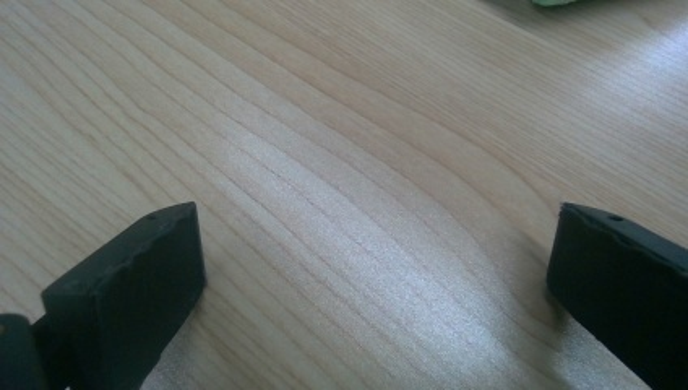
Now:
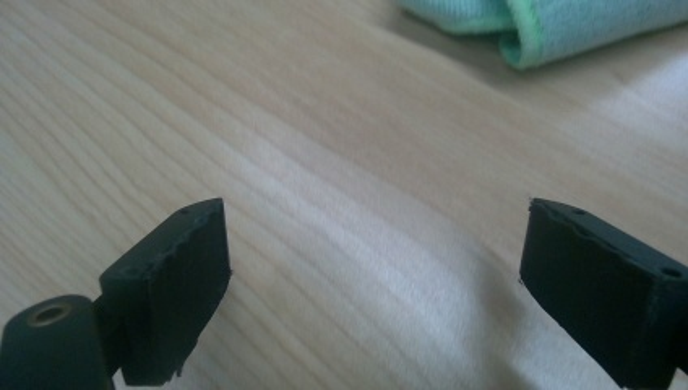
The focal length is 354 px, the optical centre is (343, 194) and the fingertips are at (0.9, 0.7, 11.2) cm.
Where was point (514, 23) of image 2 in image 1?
out of view
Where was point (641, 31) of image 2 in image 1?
out of view
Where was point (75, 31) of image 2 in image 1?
out of view
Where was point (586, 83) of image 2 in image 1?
[615, 26]
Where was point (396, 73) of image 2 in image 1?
[420, 10]
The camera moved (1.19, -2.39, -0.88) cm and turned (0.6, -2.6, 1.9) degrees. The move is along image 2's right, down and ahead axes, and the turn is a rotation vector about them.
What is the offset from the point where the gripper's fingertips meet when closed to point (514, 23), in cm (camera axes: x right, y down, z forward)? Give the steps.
Same point in image 1: out of view, so can't triangulate
Depth by eye ≈ 13.7 cm
Right of the camera = (x − centre x) × depth ÷ focal length = (514 − 343) × 13.7 ÷ 354 = 6.6 cm
Down from the camera = (y − centre y) × depth ÷ focal length = (23 − 194) × 13.7 ÷ 354 = -6.6 cm
From the fingertips = (right, down, depth) − fingertips = (6.6, -6.6, 13.7) − (0.9, 0.7, 11.2) = (5.7, -7.3, 2.5) cm
Would closing now pinch that exact spot? no
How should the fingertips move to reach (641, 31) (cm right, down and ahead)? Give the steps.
Same point in image 1: out of view, so can't triangulate
Depth by eye ≈ 14.4 cm
Right of the camera = (x − centre x) × depth ÷ focal length = (641 − 343) × 14.4 ÷ 354 = 12.1 cm
Down from the camera = (y − centre y) × depth ÷ focal length = (31 − 194) × 14.4 ÷ 354 = -6.6 cm
From the fingertips = (right, down, depth) − fingertips = (12.1, -6.6, 14.4) − (0.9, 0.7, 11.2) = (11.2, -7.3, 3.2) cm
Would closing now pinch that exact spot? no
